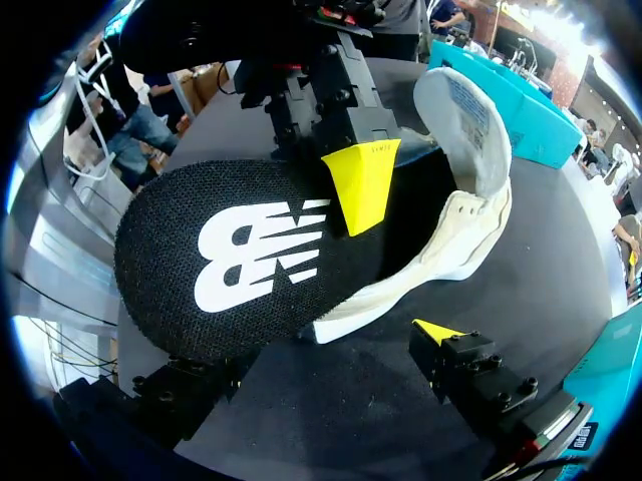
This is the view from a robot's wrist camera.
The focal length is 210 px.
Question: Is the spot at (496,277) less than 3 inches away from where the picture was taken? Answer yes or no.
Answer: no

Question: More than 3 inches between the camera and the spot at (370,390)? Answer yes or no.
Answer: yes

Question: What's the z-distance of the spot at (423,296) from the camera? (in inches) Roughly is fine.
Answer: 7 inches

